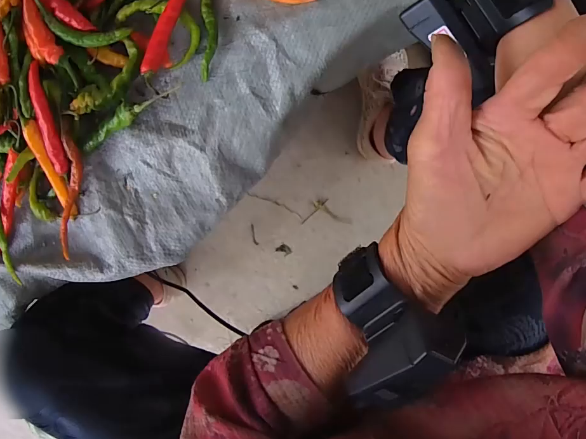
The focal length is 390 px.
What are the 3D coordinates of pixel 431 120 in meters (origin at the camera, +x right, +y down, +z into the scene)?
(0.059, -0.044, 0.159)

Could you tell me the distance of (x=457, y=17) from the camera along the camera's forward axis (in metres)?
0.188

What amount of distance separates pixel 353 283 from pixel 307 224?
49.9 centimetres

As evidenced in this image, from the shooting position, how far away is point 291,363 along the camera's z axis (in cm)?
22.1

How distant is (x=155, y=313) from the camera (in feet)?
2.329

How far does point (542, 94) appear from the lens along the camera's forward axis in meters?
0.134

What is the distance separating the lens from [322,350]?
0.215 m

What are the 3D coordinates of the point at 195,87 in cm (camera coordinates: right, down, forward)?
(-7.7, -9.2, 27.0)

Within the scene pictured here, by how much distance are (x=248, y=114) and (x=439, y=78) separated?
14.6 centimetres

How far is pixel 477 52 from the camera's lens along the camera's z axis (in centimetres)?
19.1

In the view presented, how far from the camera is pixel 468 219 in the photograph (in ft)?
0.553

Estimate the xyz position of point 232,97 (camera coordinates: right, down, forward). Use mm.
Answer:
(-47, -83, 265)

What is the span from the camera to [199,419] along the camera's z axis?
0.779 feet

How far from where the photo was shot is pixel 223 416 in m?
0.226
